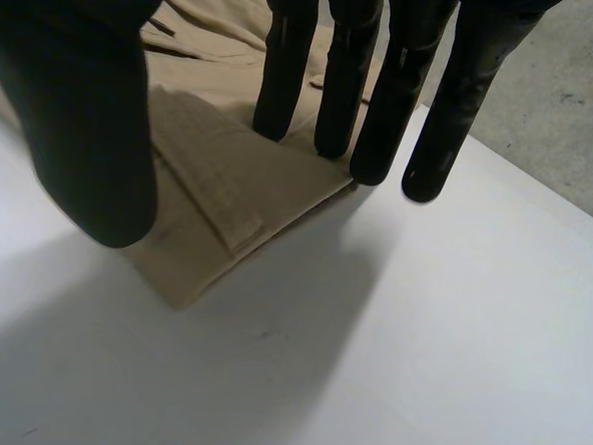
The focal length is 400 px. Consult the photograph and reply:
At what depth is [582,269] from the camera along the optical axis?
450mm

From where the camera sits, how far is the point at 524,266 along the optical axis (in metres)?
0.403

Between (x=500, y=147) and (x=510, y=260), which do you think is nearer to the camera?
(x=510, y=260)

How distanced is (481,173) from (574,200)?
0.172 metres

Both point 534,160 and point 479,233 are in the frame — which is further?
point 534,160

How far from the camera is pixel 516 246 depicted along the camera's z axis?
0.424 m

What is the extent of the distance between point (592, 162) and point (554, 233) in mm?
142

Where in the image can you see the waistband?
(213, 170)

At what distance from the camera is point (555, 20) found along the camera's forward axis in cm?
49.8

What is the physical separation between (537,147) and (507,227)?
0.192 meters

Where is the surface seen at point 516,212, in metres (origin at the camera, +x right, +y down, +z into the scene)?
(0.263, -0.011, 0.474)

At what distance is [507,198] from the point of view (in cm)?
48.9

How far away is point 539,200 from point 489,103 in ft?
0.502

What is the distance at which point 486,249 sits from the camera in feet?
1.296

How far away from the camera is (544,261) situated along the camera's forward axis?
427mm

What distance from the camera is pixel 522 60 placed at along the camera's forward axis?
528mm

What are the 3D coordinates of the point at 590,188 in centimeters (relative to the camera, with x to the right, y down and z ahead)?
(40.9, -4.7, 55.0)
